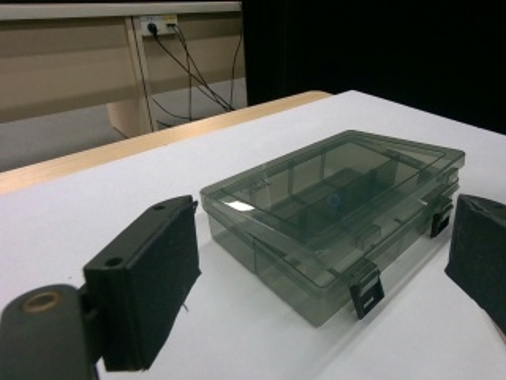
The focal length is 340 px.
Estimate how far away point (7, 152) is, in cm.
179.4
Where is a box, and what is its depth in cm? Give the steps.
Position in the image: (318, 216)
Edge pixels: (245, 267), (457, 182)
Span in pixels = √((457 - 245)² + (267 - 182)²) = 228 px
Actual span ≈ 20.1 cm
Depth = focal length · actual span / span in pixels = 340 · 20.1 / 228 = 30.0 cm
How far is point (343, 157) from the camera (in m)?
0.396
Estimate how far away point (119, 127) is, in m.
2.034
